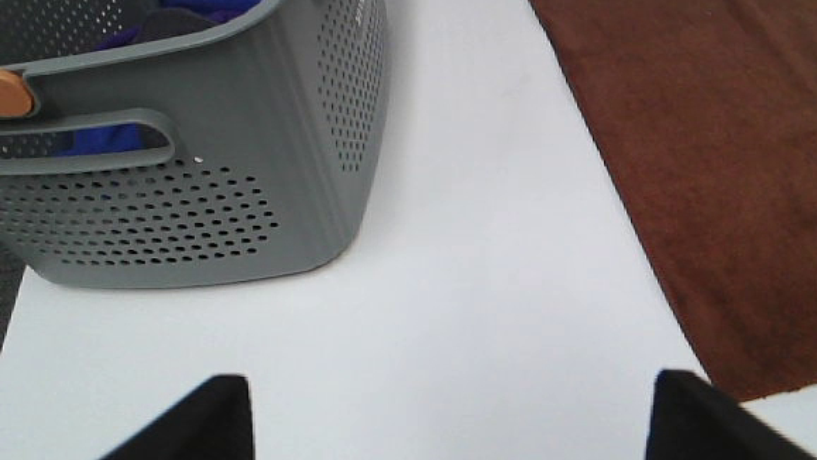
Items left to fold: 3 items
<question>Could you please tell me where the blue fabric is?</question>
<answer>The blue fabric is inside the grey basket.</answer>
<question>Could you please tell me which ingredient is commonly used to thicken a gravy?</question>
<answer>Flour or cornstarch</answer>
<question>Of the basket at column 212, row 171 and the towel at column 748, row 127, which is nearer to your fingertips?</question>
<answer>The basket sits closer.</answer>
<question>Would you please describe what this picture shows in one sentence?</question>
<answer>A grey perforated basket holding blue and dark fabric stands on a white surface, with a brown cloth lying to the right and two black gripper tips at the bottom edge.</answer>
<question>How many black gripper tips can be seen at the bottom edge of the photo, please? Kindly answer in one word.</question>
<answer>Two</answer>
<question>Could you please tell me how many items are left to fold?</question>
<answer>There are 3 items left to fold.</answer>
